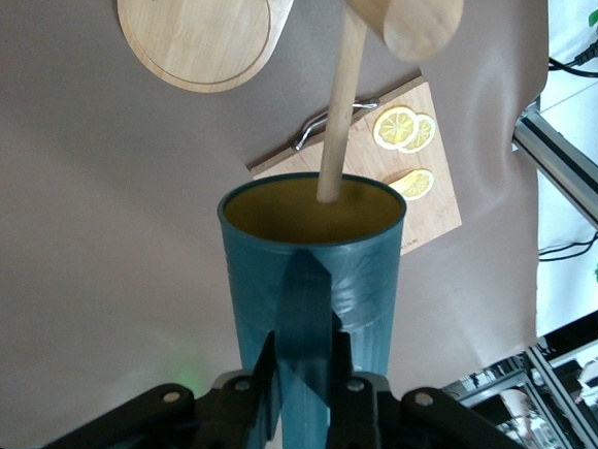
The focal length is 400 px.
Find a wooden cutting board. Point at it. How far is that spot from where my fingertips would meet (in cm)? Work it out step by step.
Where the fingertips would meet: at (307, 369), depth ≈ 16.4 cm
Wooden cutting board: at (207, 35), depth ≈ 36.1 cm
Forward = object depth − fingertip depth = 36.1 − 16.4 = 19.7 cm
Right of the fingertips ≈ -10.3 cm
Down from the fingertips ≈ -22.8 cm
Straight-line distance = √(forward² + right² + down²) = √(19.7² + (-10.3)² + (-22.8)²) = 31.8 cm
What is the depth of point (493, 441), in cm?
9.3
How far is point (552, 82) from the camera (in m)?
0.56
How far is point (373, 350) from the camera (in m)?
0.17
